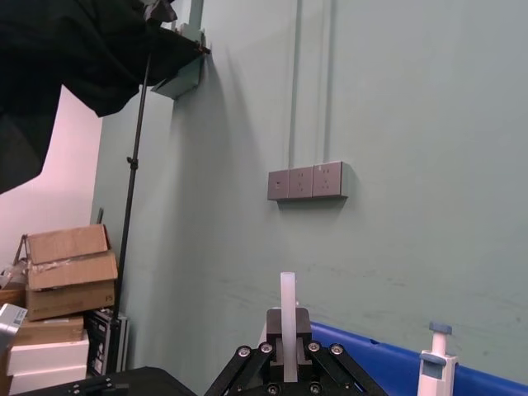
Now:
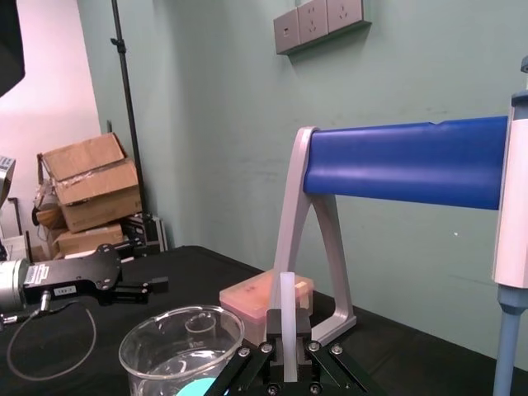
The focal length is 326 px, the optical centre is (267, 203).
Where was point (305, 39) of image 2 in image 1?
[293, 195]
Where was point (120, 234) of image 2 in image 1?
[80, 329]
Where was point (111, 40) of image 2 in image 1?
[127, 158]
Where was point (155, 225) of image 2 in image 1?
[120, 325]
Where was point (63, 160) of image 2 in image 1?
[46, 244]
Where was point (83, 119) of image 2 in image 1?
[78, 202]
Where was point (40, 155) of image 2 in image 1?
[25, 236]
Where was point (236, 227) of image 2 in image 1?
[203, 345]
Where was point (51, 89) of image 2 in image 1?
[56, 171]
